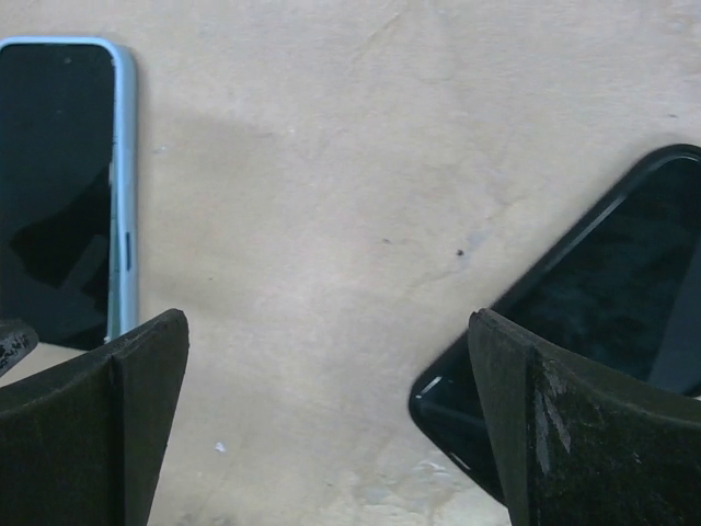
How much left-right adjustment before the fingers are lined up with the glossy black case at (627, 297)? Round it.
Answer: right by 11 cm
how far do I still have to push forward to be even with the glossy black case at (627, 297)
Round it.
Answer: 2 cm
